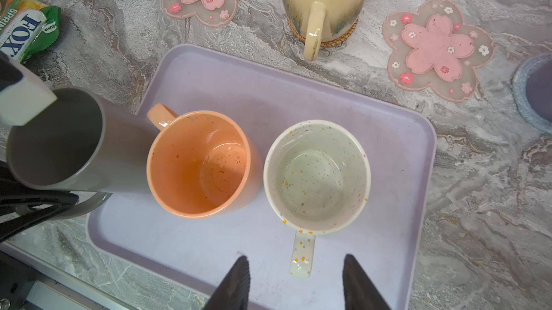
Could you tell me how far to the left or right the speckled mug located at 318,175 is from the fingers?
2.9 cm to the right
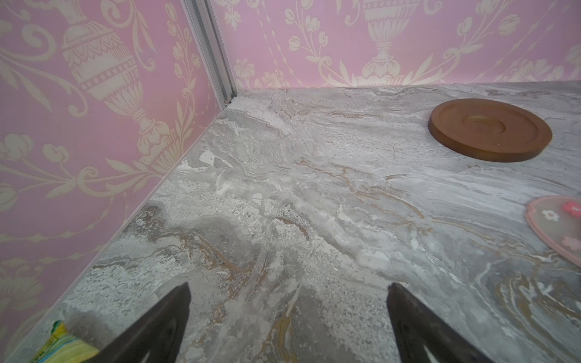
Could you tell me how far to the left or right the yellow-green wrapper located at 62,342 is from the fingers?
14.8 cm to the left
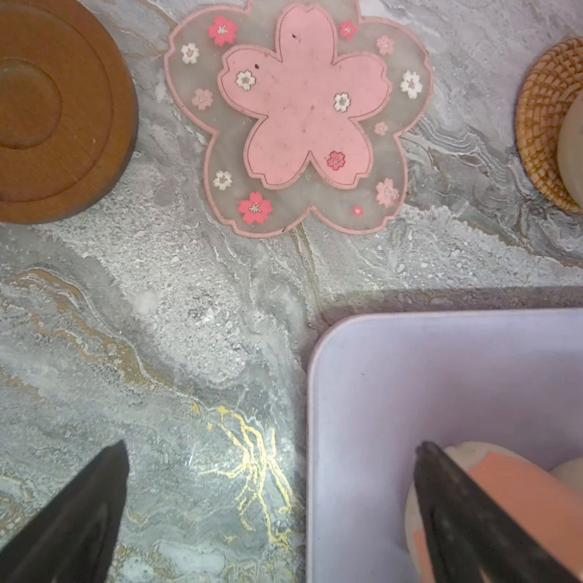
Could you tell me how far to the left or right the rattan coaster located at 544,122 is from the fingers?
17.5 cm to the right
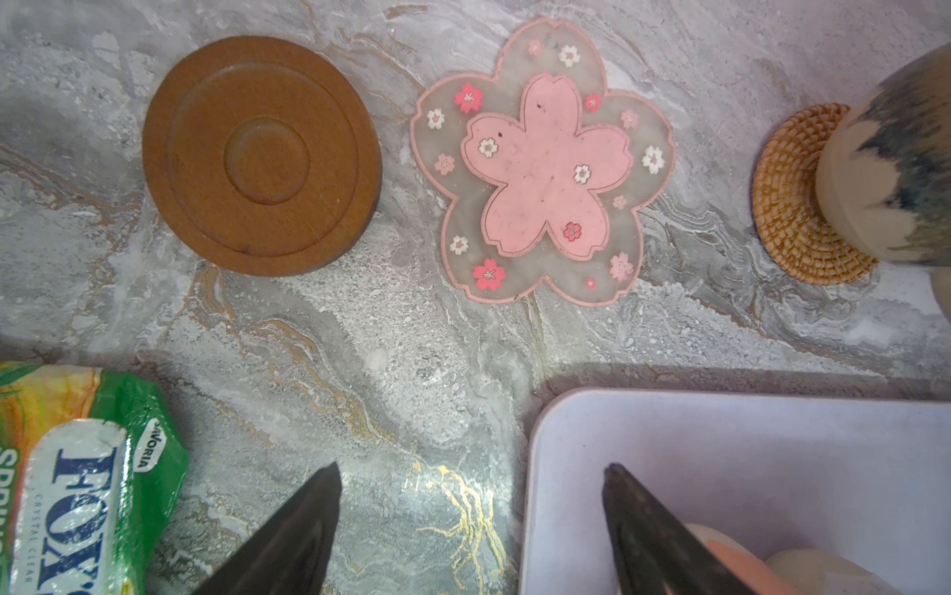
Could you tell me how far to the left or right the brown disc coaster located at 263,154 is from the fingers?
10.4 cm to the left
